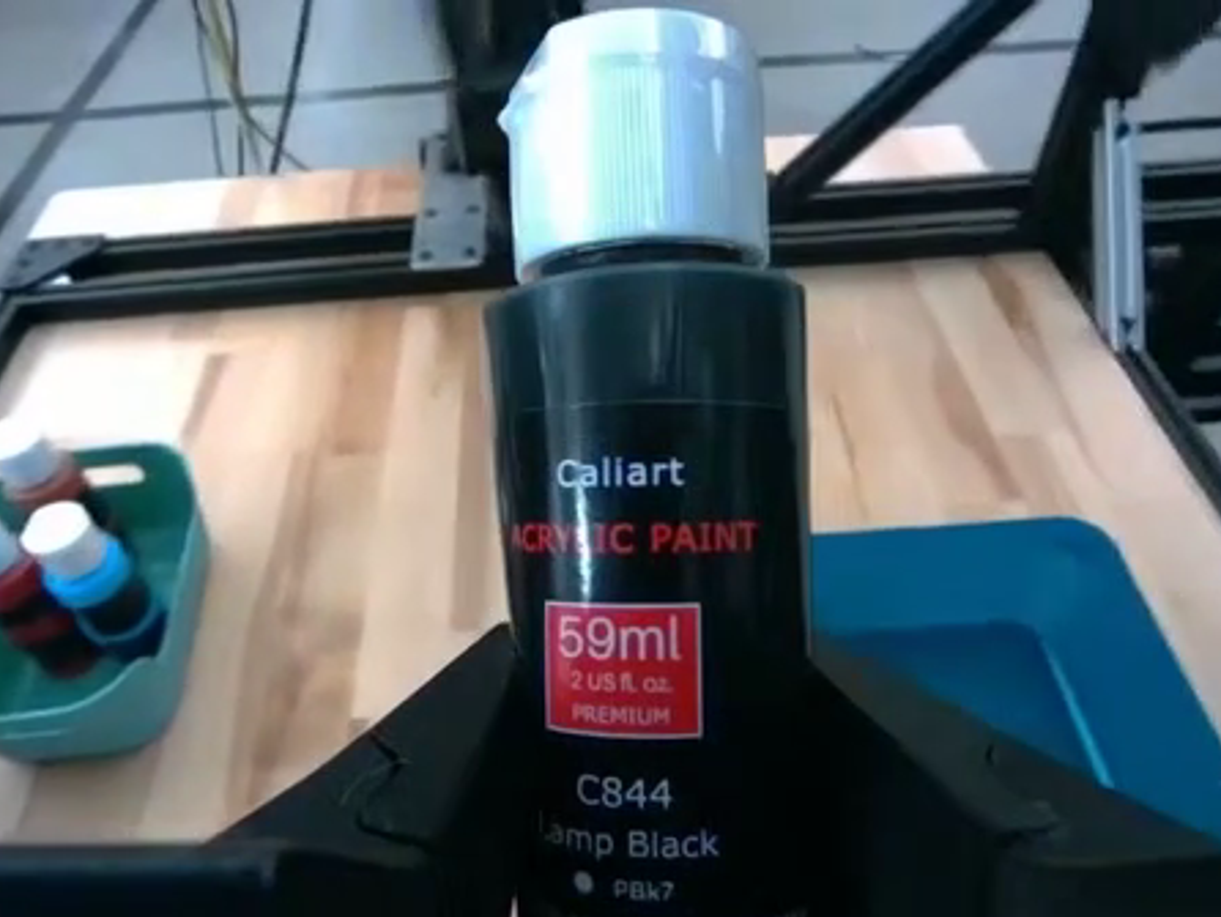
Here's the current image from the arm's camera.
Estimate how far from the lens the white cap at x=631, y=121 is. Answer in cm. Around 8.0 centimeters.
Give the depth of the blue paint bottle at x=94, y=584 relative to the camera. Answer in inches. 15.1 inches from the camera.
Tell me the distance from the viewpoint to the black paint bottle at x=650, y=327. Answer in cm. 7.9 centimeters.
